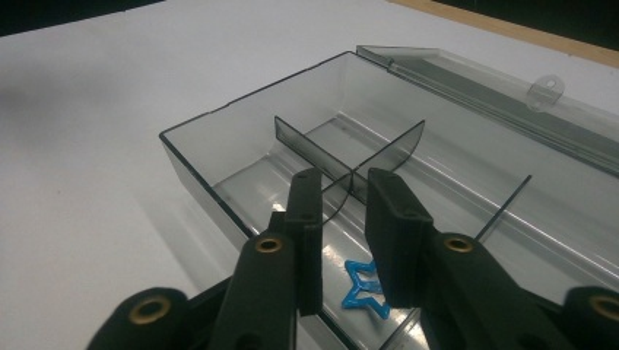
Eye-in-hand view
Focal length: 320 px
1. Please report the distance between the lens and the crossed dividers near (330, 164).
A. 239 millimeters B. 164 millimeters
B.
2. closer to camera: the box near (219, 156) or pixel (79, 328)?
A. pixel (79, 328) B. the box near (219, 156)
A.
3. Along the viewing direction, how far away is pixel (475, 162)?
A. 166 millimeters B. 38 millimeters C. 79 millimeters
A.
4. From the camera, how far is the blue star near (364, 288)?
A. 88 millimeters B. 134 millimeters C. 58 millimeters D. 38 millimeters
B.
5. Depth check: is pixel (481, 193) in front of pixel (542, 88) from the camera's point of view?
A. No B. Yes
B.
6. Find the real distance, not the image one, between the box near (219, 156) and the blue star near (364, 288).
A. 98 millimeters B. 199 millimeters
A.
